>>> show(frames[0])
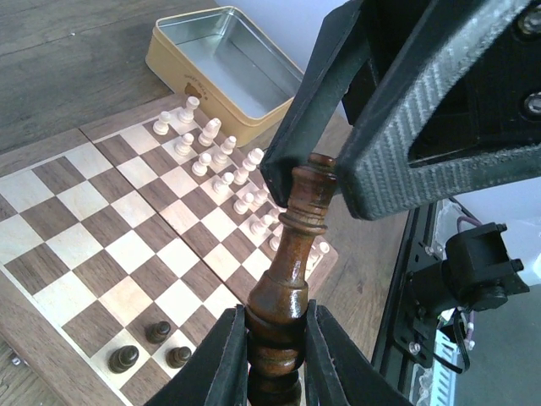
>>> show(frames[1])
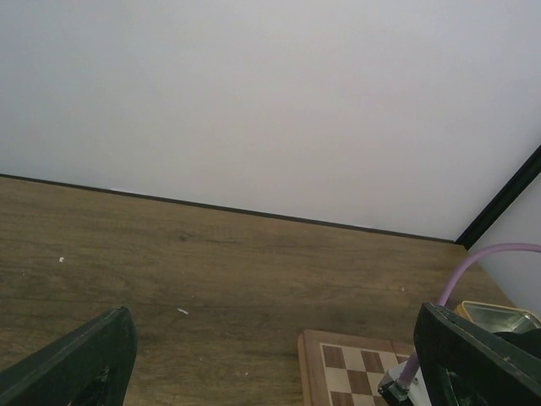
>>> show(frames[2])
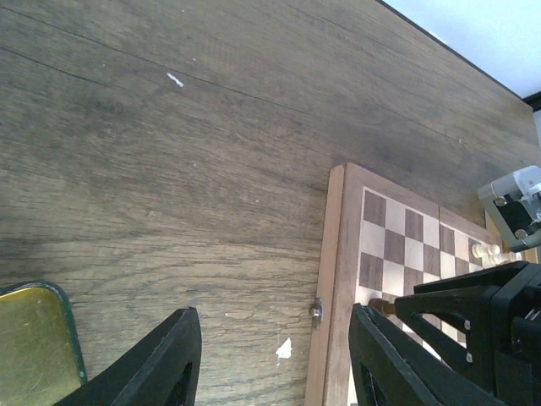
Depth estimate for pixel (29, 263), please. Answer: The camera is 0.19 meters from pixel (29, 263).
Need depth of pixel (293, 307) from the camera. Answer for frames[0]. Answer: I'd say 0.08 meters.
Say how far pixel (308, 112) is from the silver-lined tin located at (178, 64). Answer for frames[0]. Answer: About 0.38 meters.
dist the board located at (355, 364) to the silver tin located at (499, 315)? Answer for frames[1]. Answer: Close to 0.37 meters.
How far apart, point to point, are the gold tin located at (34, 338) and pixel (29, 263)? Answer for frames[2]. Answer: I'd say 0.04 meters.
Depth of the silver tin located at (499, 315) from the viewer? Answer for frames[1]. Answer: Depth: 0.63 meters.
